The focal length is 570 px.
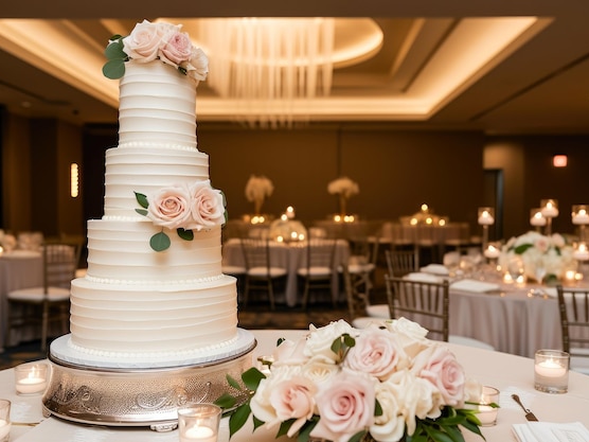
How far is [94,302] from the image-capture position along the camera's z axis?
59.7 inches

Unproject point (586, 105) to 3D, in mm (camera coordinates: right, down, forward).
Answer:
(5508, -2179, 10655)

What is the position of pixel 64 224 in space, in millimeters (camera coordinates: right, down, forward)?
(-5334, 74, 13323)

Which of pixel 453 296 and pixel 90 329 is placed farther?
pixel 453 296

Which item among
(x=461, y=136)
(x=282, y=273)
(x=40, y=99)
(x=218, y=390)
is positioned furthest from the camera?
(x=461, y=136)

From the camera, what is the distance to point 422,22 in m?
6.97

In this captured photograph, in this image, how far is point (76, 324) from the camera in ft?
5.10

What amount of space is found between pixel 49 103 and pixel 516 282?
9409 mm

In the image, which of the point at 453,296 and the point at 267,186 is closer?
the point at 453,296

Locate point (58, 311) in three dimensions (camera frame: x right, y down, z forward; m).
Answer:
(-2.74, 1.05, 6.69)

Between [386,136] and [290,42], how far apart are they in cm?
859

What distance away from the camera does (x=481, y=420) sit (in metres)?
1.39

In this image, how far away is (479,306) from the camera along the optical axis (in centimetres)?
393

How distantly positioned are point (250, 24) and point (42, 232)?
344 inches

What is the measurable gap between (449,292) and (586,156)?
14546mm

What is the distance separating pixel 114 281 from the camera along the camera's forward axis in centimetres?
156

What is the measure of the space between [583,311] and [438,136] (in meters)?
11.3

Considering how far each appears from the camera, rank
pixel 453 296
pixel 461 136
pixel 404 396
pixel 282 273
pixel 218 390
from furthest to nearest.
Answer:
pixel 461 136 > pixel 282 273 > pixel 453 296 > pixel 218 390 > pixel 404 396

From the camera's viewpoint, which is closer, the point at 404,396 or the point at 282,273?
the point at 404,396

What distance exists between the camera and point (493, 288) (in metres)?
3.97

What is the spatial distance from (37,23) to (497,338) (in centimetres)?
691

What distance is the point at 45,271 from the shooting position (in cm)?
582

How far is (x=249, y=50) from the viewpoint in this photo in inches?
252
